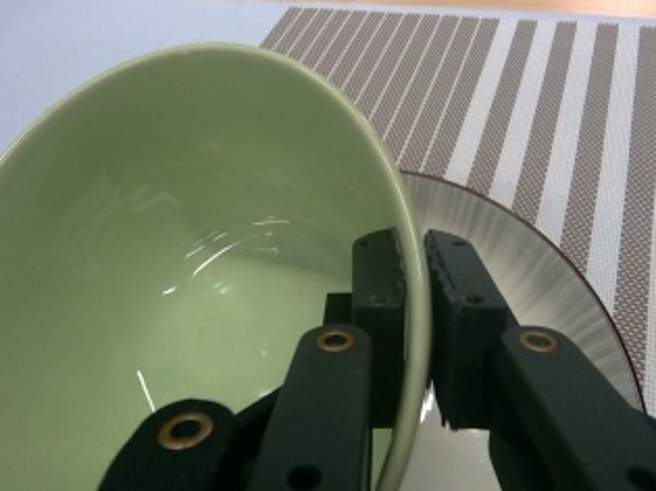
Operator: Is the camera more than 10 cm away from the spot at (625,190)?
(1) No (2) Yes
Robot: (2) Yes
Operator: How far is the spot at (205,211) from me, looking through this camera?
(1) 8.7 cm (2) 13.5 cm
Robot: (2) 13.5 cm
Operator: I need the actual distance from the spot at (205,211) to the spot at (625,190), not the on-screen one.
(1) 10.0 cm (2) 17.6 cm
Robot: (2) 17.6 cm
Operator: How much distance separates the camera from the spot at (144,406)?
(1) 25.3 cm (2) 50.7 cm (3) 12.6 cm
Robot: (3) 12.6 cm
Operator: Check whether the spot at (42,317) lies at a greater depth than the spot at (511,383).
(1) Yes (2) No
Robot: (1) Yes
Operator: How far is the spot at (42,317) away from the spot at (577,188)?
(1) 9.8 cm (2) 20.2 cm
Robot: (2) 20.2 cm
